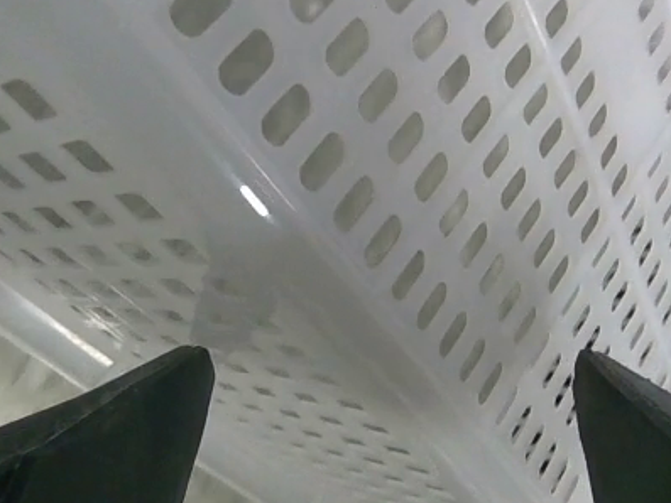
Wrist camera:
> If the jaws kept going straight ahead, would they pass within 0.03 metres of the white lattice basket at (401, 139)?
Nope.
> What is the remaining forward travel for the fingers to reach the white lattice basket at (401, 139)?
Around 0.6 inches.
